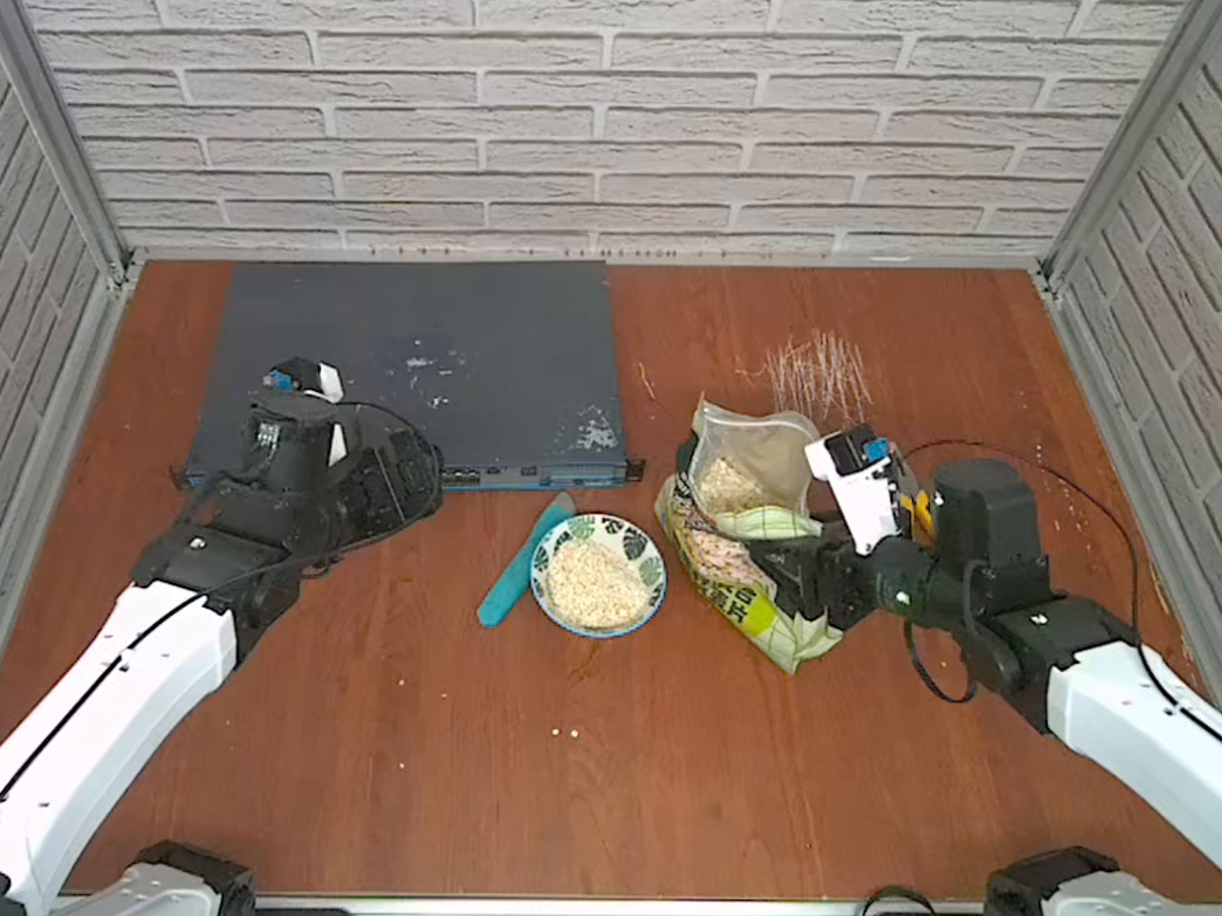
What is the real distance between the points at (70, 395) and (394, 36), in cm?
55.9
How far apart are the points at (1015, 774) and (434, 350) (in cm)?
68.2
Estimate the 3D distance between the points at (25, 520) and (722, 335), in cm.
79.1
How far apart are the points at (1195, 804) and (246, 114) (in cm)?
102.9
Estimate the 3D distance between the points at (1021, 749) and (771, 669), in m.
0.22
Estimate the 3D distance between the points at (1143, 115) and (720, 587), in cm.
70.1
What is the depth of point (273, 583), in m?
0.59
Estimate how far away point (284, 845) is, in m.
0.82
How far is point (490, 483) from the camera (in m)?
1.02
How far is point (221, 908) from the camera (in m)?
0.65
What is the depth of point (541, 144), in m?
1.15
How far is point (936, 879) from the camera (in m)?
0.80
